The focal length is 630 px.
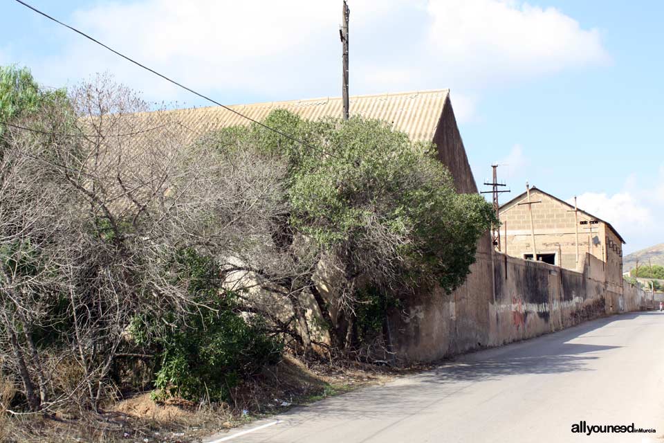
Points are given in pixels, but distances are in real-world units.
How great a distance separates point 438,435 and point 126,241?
5.38m

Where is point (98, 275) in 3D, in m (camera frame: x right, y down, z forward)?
(-3.50, 0.81, 9.50)

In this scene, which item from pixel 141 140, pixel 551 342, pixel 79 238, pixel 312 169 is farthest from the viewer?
pixel 551 342

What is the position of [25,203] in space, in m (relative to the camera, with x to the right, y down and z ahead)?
(-4.47, -0.27, 9.22)

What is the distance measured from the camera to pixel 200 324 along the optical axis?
10211 millimetres

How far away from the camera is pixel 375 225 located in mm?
12547

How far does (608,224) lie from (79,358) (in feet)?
176

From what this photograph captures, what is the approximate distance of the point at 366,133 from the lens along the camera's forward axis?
45.0ft

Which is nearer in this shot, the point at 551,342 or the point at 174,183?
the point at 174,183

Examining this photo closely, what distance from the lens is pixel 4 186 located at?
881 cm

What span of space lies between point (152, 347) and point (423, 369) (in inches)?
322

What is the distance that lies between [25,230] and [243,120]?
1560 cm

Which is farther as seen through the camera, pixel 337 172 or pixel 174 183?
pixel 337 172

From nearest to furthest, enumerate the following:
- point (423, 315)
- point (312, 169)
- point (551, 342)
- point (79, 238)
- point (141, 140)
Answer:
1. point (79, 238)
2. point (141, 140)
3. point (312, 169)
4. point (423, 315)
5. point (551, 342)

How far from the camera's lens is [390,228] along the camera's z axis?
12.5 metres

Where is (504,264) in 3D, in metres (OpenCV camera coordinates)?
(7.14, 1.79, 26.19)

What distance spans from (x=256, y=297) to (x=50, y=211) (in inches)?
220

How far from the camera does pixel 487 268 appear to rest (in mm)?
24297

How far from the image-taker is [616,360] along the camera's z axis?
16656 millimetres

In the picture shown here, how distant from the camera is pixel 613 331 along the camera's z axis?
2988 centimetres

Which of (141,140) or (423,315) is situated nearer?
(141,140)

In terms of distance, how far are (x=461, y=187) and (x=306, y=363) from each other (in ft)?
34.8

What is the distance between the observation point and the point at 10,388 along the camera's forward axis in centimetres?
841
